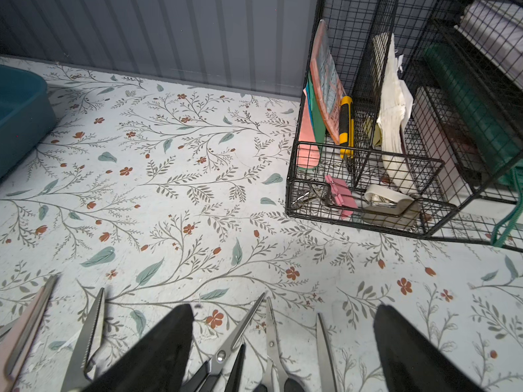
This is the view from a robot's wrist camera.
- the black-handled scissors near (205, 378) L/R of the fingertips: left
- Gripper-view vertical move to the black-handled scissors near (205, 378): down
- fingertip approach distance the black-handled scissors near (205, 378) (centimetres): 4.1
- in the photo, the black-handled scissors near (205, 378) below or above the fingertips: below
